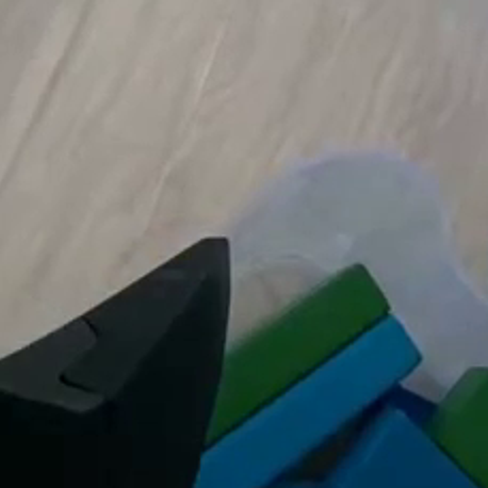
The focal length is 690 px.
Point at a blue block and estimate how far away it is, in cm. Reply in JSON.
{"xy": [327, 399], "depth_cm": 16.2}
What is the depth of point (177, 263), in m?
0.088
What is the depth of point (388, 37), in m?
0.228
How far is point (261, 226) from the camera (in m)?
0.204
